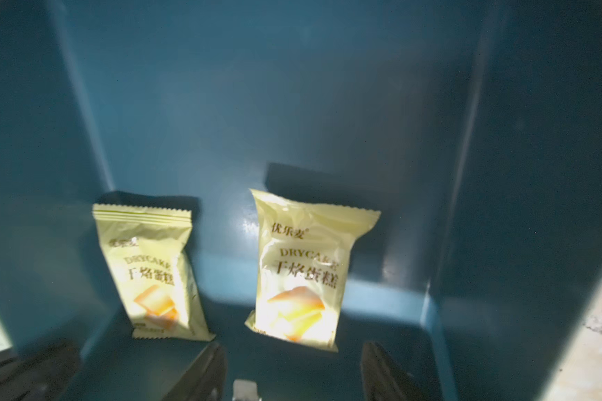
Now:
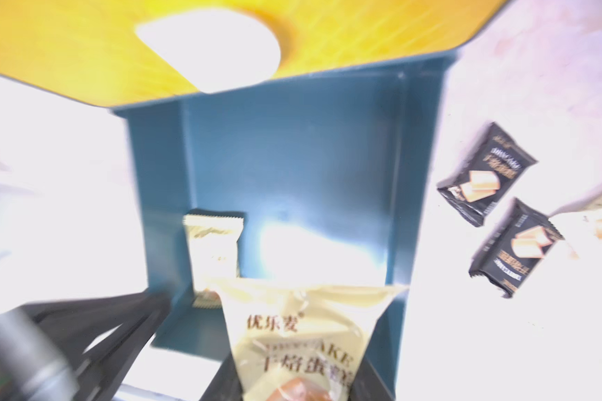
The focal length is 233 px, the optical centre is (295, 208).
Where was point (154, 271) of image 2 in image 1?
[41, 318]
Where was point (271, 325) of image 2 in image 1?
moved
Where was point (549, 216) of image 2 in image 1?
out of view
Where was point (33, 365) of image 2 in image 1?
out of view
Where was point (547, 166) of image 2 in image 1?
out of view
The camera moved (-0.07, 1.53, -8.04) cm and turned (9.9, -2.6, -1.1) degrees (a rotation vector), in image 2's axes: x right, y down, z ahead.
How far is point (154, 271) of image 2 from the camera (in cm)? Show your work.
Same point in image 1: (41, 318)
Lens distortion: small, but non-square pixels can throw off triangulation
Estimated depth ≈ 17.9 cm
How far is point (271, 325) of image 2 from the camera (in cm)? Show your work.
Same point in image 1: it moved, so can't triangulate
Estimated depth ≈ 6.6 cm
